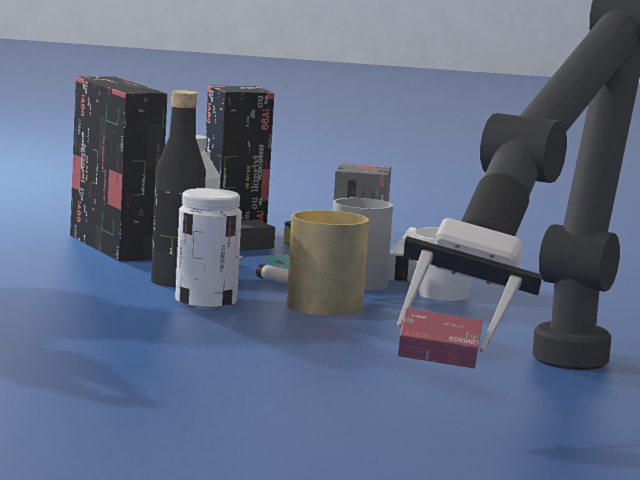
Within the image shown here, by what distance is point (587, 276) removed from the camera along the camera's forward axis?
6.581ft

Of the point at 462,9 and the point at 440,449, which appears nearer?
the point at 440,449

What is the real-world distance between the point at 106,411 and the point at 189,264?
16.89 inches

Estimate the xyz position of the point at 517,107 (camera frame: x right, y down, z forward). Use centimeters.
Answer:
(43.8, -29.4, 425.1)

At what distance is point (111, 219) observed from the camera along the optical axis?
2.428 m

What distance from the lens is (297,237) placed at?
7.209 ft

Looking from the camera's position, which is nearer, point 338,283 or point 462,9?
point 338,283

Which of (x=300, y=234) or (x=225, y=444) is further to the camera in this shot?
(x=300, y=234)

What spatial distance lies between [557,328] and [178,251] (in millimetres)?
449

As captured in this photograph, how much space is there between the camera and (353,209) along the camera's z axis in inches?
91.33

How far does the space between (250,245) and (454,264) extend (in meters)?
0.760

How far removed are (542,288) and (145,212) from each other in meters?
0.509

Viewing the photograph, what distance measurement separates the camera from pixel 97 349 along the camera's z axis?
1986 millimetres

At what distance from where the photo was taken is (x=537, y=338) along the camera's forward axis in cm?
204.2

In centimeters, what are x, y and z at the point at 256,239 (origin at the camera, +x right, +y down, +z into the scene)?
(-8.4, -0.1, 253.5)

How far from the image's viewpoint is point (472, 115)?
160.02 inches

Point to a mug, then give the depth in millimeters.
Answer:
[327,262], 2184 millimeters

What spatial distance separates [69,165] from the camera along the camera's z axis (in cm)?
311.5
